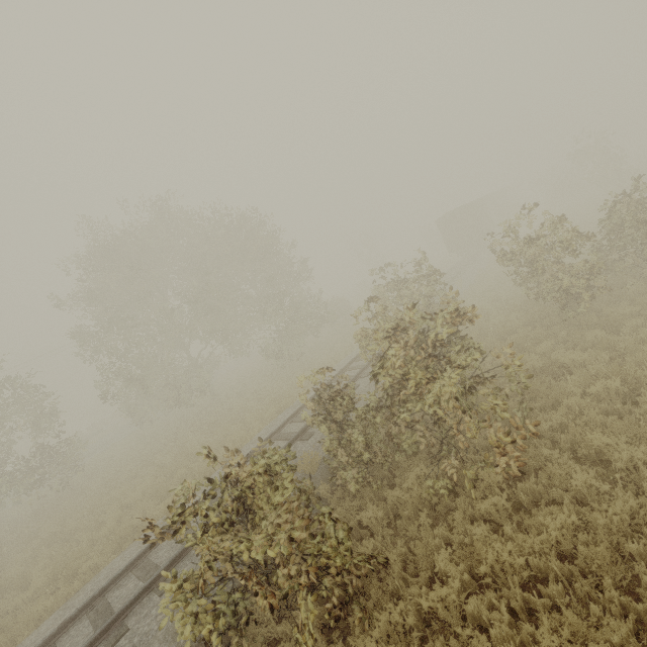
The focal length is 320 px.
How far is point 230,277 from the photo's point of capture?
2469 centimetres

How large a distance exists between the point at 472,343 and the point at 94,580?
38.7ft

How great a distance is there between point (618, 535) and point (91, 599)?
1060cm

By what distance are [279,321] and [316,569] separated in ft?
57.2

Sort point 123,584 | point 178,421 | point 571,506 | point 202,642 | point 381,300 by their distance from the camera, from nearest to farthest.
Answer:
point 571,506 → point 202,642 → point 123,584 → point 381,300 → point 178,421

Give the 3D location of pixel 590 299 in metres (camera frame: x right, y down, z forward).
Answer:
(8.49, -0.75, 10.27)

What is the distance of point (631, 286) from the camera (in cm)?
1138

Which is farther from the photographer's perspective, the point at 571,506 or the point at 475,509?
the point at 475,509

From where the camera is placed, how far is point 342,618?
5.31 m

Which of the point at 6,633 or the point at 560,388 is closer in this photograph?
the point at 560,388

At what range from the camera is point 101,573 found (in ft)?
29.7

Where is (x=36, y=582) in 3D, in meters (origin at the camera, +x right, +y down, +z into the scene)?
(-9.14, 8.27, 10.31)

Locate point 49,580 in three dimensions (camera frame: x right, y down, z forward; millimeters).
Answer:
(-8610, 8071, 10148)

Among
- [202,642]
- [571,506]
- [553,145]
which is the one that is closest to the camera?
[571,506]

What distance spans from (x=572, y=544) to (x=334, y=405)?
4.75 m

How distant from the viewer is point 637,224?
10.3m

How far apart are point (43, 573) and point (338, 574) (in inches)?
482

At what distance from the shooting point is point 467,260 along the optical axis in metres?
31.2

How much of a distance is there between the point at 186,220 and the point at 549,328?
2182cm

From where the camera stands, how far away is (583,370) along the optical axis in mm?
8164

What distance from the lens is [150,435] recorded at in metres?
23.4

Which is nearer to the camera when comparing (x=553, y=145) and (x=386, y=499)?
(x=386, y=499)
